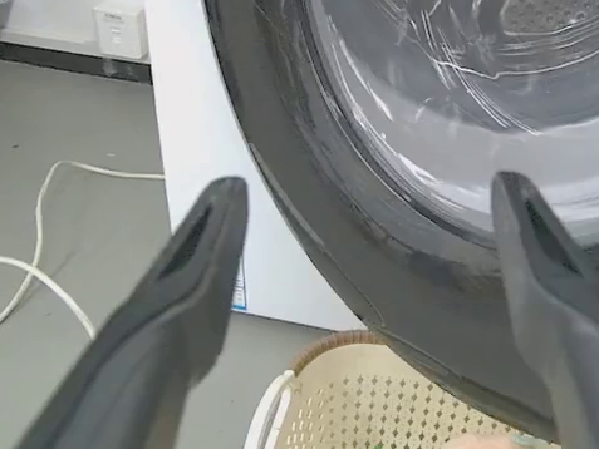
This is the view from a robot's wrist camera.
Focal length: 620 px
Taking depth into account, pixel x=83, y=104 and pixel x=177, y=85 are 70.2 cm apart.
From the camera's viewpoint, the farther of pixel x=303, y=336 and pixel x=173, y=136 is pixel x=303, y=336.
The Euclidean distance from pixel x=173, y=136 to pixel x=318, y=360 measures 25.0 cm.
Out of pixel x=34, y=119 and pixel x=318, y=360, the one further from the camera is pixel x=34, y=119.
